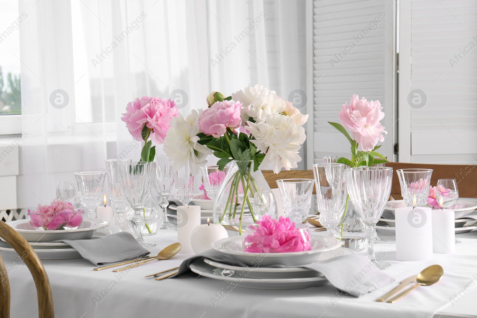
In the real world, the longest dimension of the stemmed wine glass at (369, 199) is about 0.2 m.
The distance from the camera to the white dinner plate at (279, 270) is 1.2 m.
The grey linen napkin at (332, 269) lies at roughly 1.2 m from the camera.
